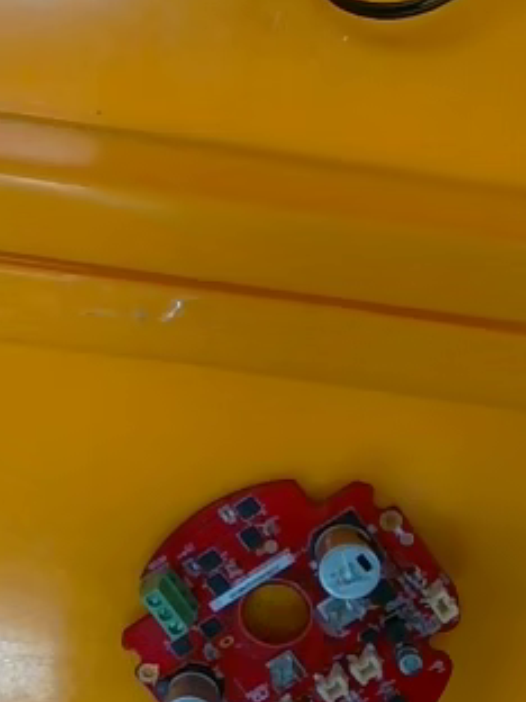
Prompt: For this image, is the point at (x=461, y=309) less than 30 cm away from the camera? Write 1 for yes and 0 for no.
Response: 1

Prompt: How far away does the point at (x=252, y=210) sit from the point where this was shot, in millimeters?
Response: Around 162 mm.

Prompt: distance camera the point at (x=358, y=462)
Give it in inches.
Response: Maybe 9.8 in.

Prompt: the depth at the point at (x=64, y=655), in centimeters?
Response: The camera is 25.9 cm from the point at (x=64, y=655).

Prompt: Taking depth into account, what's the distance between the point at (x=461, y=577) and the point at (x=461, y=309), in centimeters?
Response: Somewhere around 12.0 cm.

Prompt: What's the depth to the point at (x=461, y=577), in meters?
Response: It's about 0.265 m away.

